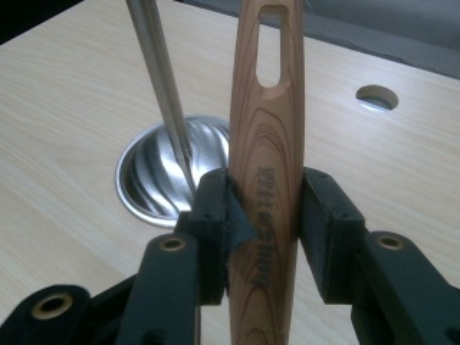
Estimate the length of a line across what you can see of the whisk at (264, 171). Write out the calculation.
True size ≈ 2.2 cm
Edge pixels: (229, 171), (302, 173)
Size in the image = √((302 − 229)² + (173 − 171)²) = 73 px
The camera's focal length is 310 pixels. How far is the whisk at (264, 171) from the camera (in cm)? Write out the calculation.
Distance from the camera = focal length × true size ÷ size in the image = 310 × 2.2 ÷ 73 = 9.3 cm
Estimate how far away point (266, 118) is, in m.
0.09
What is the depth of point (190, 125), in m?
0.36
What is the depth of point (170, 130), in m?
0.29
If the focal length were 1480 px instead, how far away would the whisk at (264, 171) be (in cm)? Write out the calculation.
Distance from the camera = focal length × true size ÷ size in the image = 1480 × 2.2 ÷ 73 = 44.6 cm
